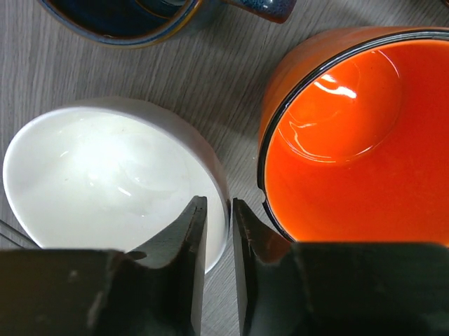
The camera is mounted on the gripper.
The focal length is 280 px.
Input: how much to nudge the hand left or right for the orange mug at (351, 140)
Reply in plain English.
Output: Measured left/right from the fingertips, the orange mug at (351, 140) sits 8 cm right.
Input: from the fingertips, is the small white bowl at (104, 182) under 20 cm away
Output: Yes
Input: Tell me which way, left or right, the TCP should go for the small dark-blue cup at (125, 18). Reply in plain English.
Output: Measured against the claw, the small dark-blue cup at (125, 18) lies left.
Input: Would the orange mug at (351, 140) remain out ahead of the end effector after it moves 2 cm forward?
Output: Yes
